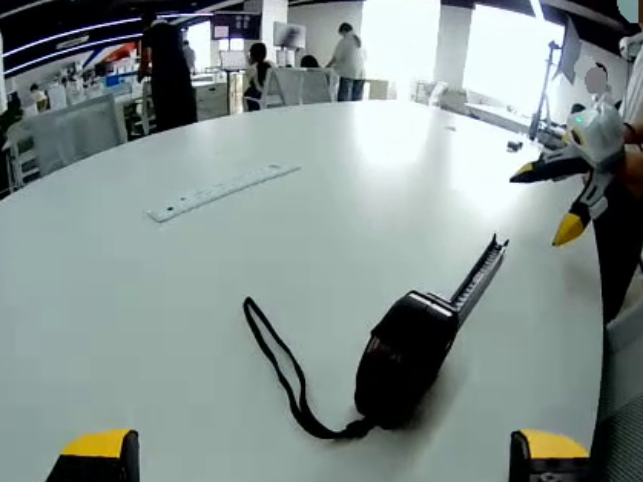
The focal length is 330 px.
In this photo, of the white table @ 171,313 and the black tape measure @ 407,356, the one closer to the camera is the black tape measure.
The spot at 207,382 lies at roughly 22cm from the camera.
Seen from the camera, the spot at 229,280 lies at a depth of 33cm.
